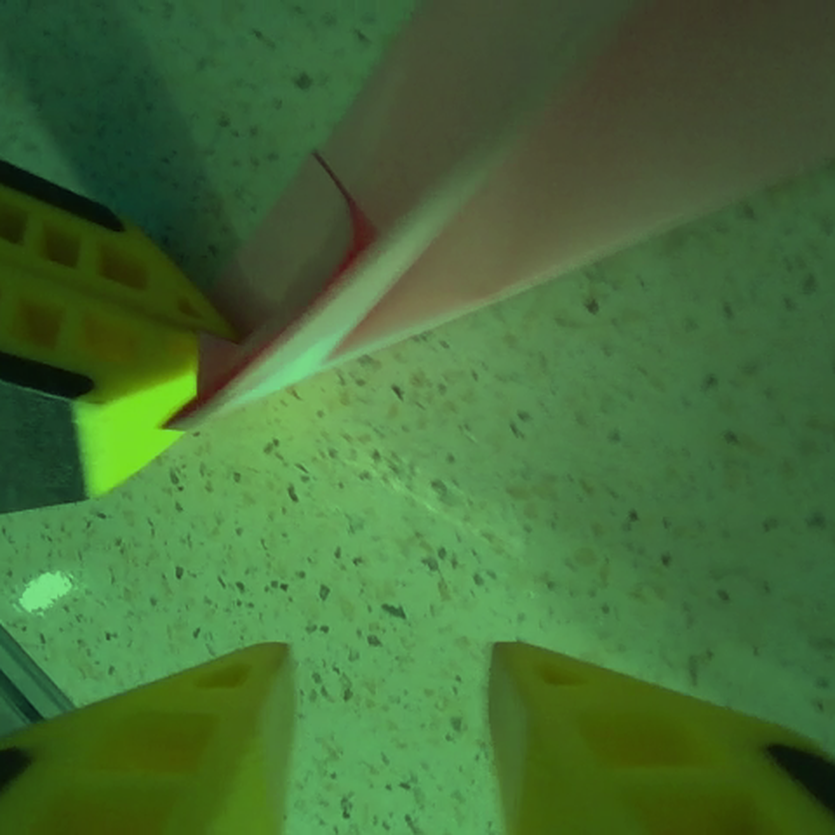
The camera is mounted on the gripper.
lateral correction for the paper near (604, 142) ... Right 1.3 in.
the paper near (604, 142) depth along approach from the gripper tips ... 1.9 in.
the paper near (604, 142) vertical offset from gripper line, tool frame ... Up 2.6 in.
